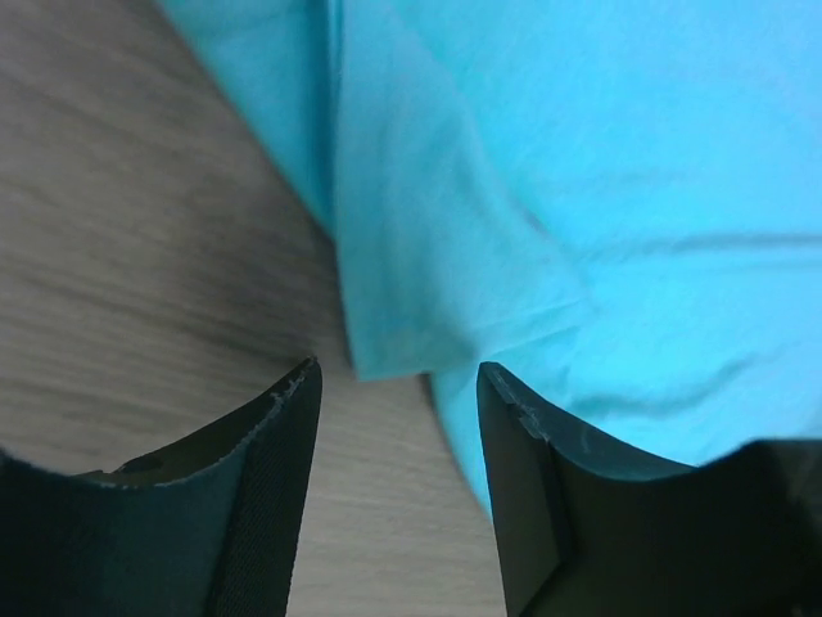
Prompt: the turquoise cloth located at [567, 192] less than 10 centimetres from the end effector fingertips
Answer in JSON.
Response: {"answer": true}

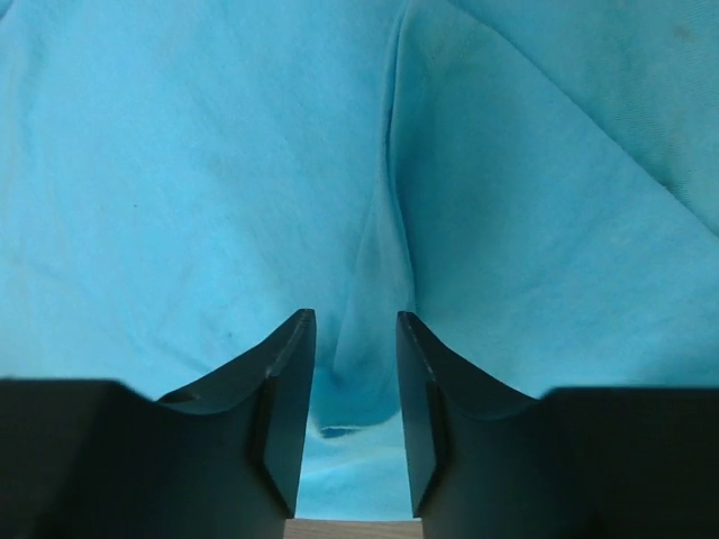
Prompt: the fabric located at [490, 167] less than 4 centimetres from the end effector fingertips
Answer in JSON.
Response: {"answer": false}

